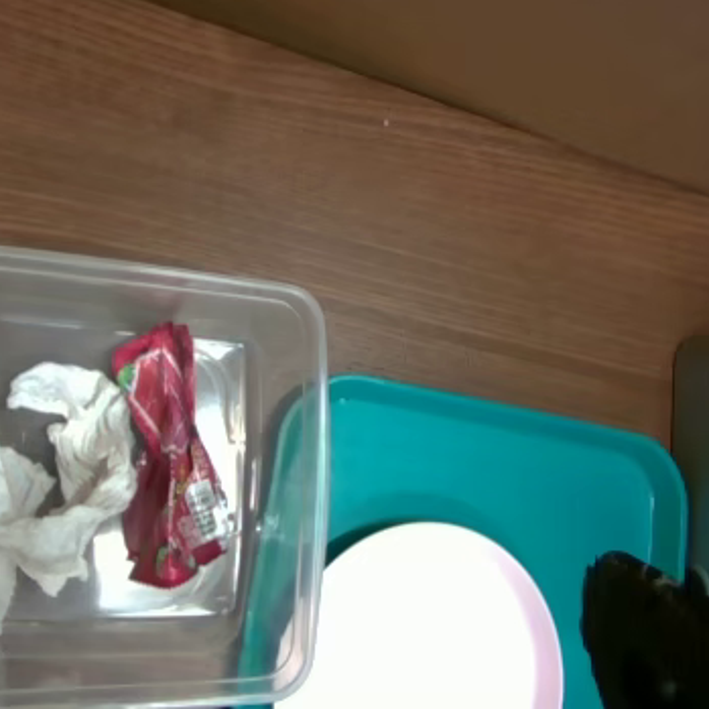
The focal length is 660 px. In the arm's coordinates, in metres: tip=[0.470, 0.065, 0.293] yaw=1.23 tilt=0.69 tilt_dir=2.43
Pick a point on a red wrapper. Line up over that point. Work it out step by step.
Red wrapper: at (177, 514)
Spot straight below the gripper: (129, 494)
Error right in the picture ≈ 0.025 m
Error up in the picture ≈ -0.010 m
Picture right, in the arm's axes = (cos(yaw), sin(yaw)) = (cos(1.23), sin(1.23)) = (0.334, 0.942)
Picture up, in the arm's axes = (-sin(yaw), cos(yaw)) = (-0.942, 0.334)
Move = error right × picture right + error up × picture up = 0.025 × (0.334, 0.942) + (-0.010) × (-0.942, 0.334) = (0.018, 0.020) m
New position = tip + move = (0.470, 0.065) + (0.018, 0.020) = (0.488, 0.085) m
Length of the move = √(0.018² + 0.020²) = 0.027 m
Lined up already (within 0.02 m)? 0.027 ≥ 0.02, so no
